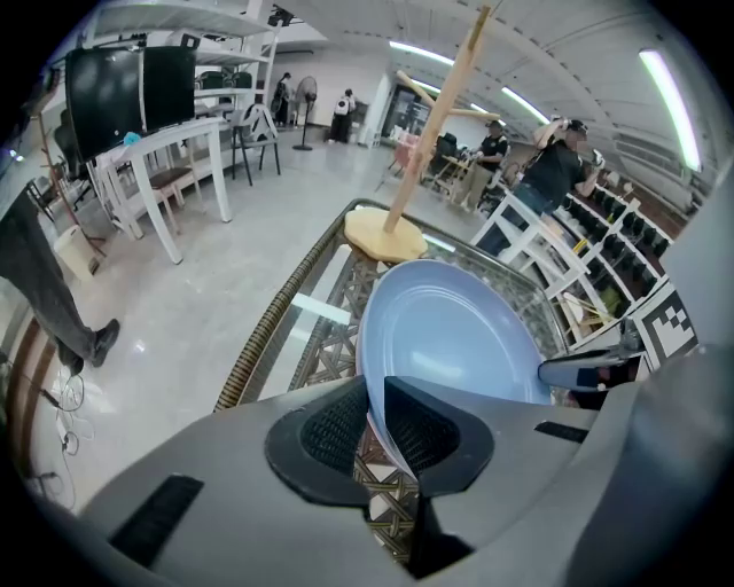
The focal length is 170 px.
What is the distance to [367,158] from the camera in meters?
3.259

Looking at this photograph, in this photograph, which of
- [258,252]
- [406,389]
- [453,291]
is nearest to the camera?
[406,389]

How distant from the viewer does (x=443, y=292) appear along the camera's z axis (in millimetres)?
188

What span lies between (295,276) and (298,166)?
280.1 centimetres

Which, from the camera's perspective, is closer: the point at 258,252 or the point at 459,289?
the point at 459,289

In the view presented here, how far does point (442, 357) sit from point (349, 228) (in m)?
0.229

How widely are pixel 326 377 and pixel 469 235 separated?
261.8cm

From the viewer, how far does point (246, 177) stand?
1578 mm

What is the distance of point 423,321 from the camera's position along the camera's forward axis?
168 mm

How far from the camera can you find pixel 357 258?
0.262 meters

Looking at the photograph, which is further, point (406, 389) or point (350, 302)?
point (350, 302)

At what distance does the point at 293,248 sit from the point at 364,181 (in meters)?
1.781

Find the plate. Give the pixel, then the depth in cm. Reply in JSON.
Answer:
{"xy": [459, 343], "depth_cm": 17.2}

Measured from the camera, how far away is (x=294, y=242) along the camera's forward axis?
1173 millimetres

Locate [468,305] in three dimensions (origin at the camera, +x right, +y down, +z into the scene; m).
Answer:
(0.115, 0.016, 0.194)

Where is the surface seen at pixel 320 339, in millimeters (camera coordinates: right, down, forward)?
(-55, 49, 174)

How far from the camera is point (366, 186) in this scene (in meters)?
2.187

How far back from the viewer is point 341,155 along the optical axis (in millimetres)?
2975
